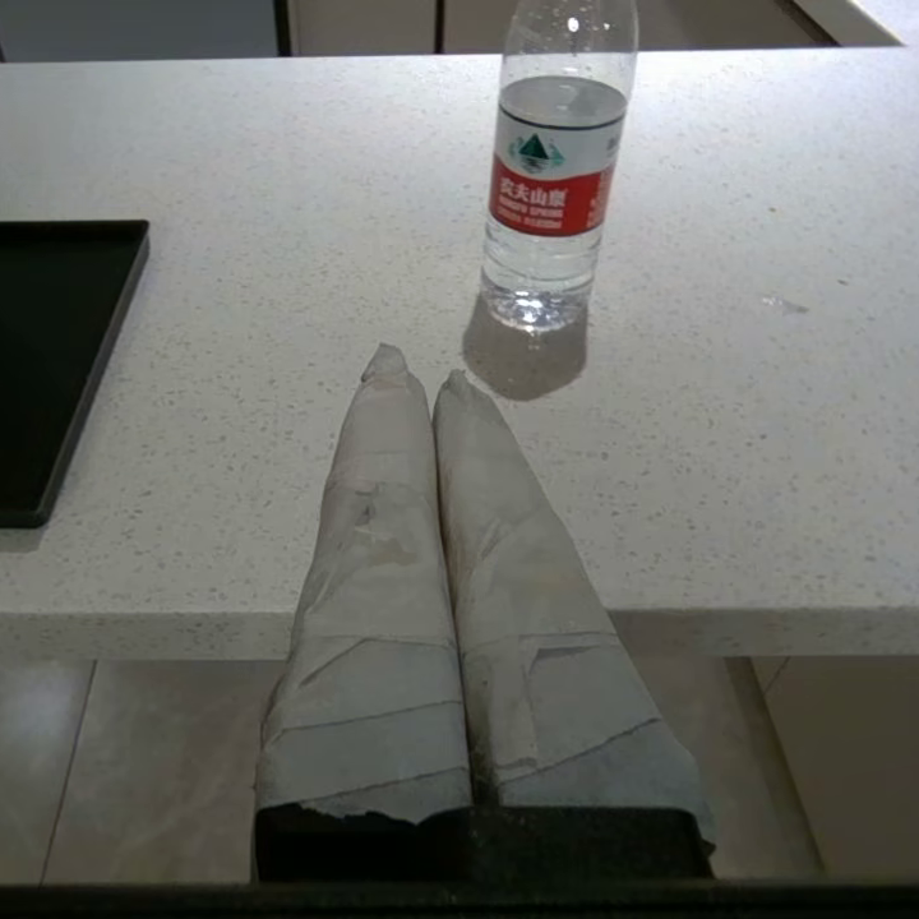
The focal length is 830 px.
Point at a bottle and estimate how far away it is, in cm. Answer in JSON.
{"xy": [567, 186], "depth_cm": 39.6}
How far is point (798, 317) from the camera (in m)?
0.47
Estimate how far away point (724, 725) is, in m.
1.14
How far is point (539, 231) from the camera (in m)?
0.41
